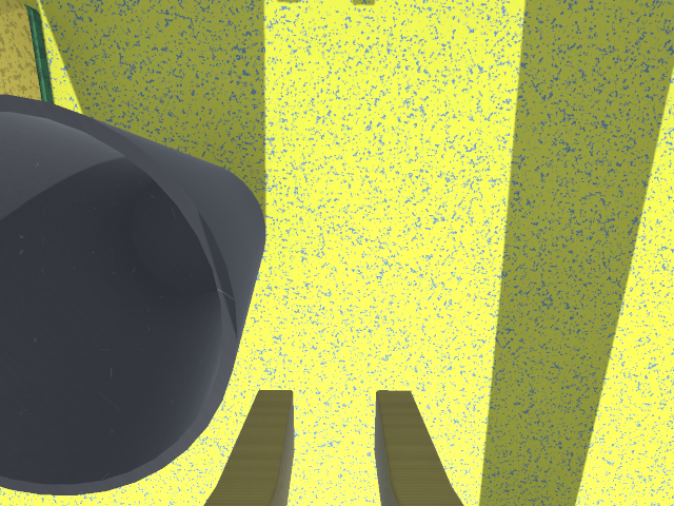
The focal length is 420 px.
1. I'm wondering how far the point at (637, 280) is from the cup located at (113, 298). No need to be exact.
9 inches.
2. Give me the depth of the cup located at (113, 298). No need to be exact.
6 inches.
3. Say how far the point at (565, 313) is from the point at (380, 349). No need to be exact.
3 inches.
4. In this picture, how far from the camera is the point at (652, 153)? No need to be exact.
7 inches.
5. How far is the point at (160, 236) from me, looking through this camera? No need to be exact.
7 inches.
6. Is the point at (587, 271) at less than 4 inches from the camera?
Nope.
